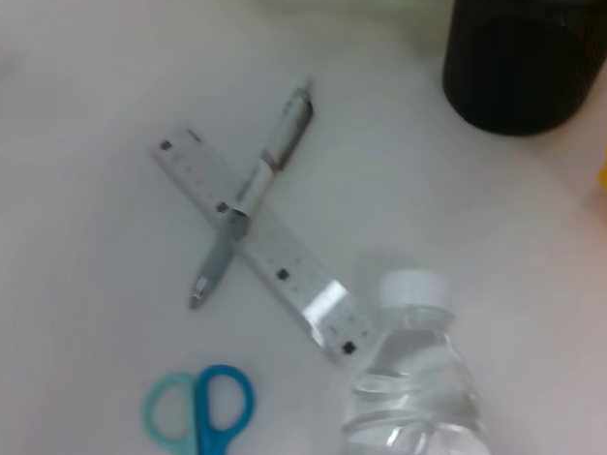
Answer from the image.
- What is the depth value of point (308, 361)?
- 284 mm
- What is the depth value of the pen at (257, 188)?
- 317 mm
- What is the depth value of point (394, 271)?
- 295 mm
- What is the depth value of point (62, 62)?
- 378 mm
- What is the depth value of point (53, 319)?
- 310 mm
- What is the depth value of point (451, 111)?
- 327 mm
